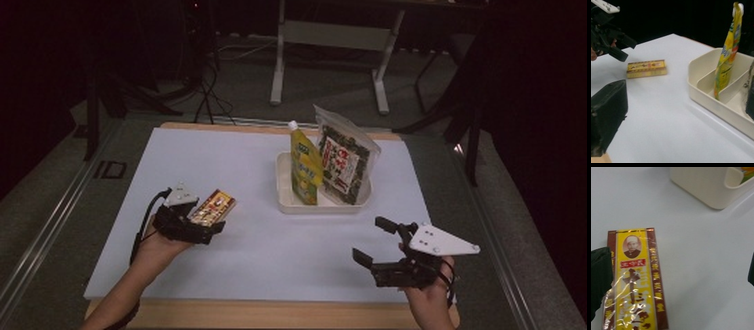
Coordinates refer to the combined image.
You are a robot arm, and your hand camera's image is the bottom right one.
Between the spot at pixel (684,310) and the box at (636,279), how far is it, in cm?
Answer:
6.3 cm
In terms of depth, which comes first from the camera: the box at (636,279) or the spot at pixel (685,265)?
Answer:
The box at (636,279)
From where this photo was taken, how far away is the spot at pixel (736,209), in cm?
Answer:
26.7 cm
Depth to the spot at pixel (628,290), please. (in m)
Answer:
0.146 m
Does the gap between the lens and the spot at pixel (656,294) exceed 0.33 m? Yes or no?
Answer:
No
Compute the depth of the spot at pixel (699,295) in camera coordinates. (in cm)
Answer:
17.4 cm
